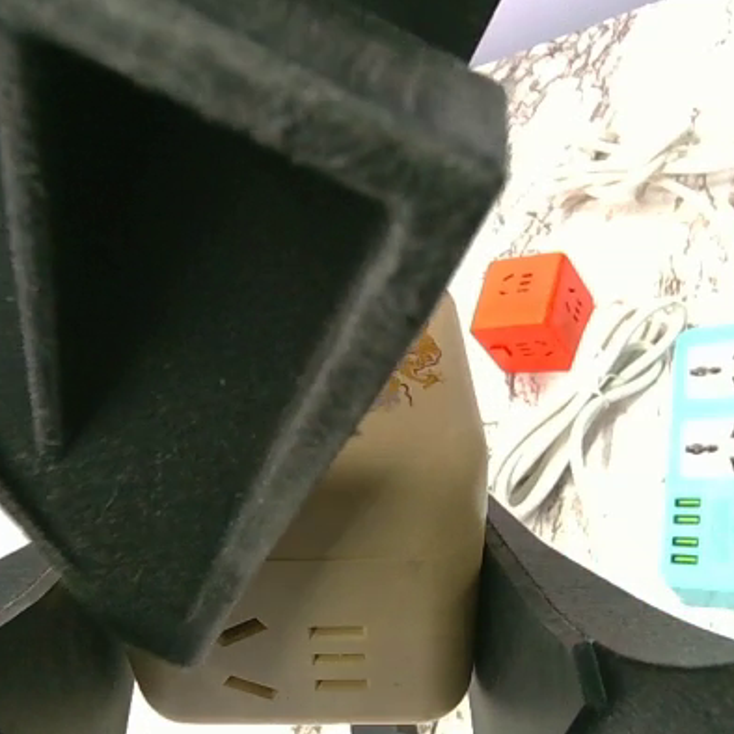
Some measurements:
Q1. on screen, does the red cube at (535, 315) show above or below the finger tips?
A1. The red cube at (535, 315) appears above the finger tips in the image.

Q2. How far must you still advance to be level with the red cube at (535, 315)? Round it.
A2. Projected onto the approach axis, the distance from the fingertips to the red cube at (535, 315) comes to 0.27 meters.

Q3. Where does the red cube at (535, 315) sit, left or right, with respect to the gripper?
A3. Relative to my fingers, the red cube at (535, 315) is on my right.

